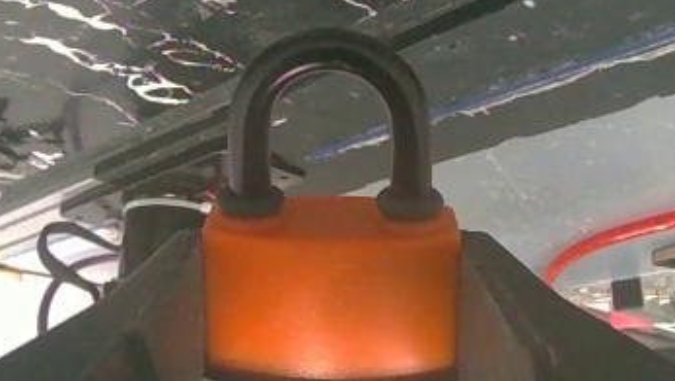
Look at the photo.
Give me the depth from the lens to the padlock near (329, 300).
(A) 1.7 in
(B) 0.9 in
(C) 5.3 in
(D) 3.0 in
(C)
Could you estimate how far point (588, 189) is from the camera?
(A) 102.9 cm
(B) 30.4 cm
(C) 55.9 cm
(C)
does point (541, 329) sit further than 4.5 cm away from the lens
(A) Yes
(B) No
(A)
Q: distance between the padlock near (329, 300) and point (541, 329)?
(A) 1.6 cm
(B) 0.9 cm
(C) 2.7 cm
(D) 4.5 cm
(D)
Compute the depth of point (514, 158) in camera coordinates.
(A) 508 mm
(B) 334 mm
(A)
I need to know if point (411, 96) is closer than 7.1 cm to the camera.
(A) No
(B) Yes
(A)
